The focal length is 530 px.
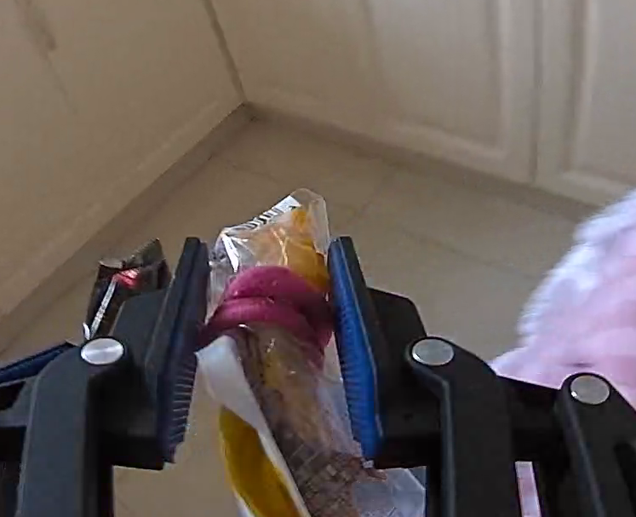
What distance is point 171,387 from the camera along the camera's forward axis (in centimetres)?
8.4

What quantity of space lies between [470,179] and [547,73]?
376mm

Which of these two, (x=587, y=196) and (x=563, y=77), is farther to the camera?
(x=587, y=196)

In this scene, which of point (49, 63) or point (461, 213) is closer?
point (49, 63)

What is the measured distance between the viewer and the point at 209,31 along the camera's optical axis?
3.965ft

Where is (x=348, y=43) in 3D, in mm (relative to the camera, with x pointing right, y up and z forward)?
(68, 434, 1009)

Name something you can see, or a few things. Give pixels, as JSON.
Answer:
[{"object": "magenta band", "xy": [269, 308]}]

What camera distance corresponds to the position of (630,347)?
16.7 centimetres

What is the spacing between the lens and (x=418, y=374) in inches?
3.33

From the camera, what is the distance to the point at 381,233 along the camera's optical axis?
1136mm

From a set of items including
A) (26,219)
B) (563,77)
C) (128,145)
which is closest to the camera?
(563,77)

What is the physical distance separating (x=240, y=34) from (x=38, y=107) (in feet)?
1.743

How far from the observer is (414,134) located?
43.57 inches

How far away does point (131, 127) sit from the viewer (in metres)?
1.151

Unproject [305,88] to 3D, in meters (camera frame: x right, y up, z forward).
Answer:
(-0.028, 0.406, 1.211)

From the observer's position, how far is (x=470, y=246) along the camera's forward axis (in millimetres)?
1060

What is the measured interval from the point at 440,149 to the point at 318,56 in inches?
13.24

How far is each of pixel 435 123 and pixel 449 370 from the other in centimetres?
102.6
